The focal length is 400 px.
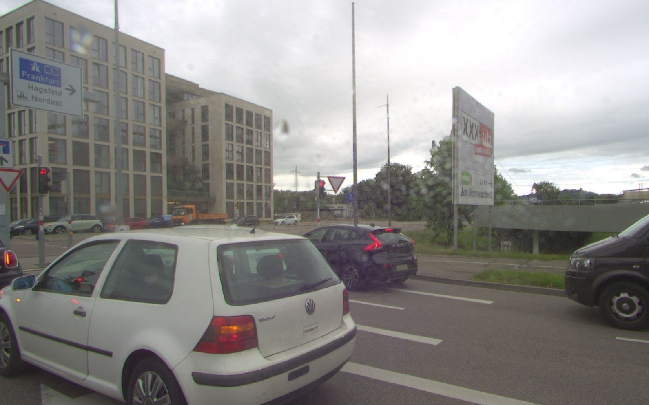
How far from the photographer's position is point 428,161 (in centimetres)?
3282

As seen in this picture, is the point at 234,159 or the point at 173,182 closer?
the point at 173,182

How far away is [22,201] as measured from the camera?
2131 inches

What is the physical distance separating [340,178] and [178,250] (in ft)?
49.5

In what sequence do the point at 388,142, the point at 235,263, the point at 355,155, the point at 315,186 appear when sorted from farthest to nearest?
the point at 388,142 → the point at 355,155 → the point at 315,186 → the point at 235,263

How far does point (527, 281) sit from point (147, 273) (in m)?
8.29

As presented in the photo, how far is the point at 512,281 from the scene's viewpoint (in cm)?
906

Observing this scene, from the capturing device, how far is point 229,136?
77.4 meters

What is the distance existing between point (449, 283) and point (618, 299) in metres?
4.37

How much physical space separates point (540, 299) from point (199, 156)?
77.5 meters

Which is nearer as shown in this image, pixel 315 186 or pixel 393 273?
pixel 393 273

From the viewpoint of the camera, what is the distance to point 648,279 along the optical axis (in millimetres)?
5221

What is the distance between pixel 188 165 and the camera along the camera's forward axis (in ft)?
265

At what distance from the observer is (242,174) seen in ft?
264

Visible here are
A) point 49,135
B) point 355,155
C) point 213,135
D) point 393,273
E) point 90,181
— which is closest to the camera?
point 393,273

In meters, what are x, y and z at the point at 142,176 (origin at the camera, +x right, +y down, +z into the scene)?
(-27.10, -3.64, 62.39)

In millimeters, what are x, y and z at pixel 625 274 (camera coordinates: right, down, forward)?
(4283, 985, 5382)

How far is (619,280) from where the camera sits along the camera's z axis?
18.8ft

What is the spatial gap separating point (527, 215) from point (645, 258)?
17.3m

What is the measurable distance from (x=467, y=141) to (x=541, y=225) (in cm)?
855

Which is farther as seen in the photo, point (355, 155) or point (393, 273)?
point (355, 155)

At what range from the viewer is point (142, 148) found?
204ft

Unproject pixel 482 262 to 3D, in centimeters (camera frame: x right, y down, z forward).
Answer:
(492, 181, 1212)
